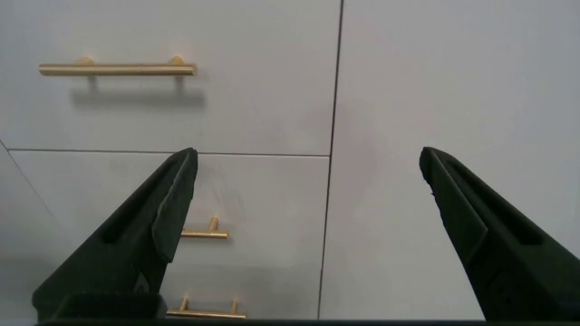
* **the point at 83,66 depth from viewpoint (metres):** 0.256
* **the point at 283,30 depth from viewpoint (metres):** 0.264
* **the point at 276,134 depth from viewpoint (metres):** 0.335
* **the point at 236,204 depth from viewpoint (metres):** 0.406
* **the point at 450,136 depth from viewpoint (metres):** 0.332
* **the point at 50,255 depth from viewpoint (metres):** 0.502
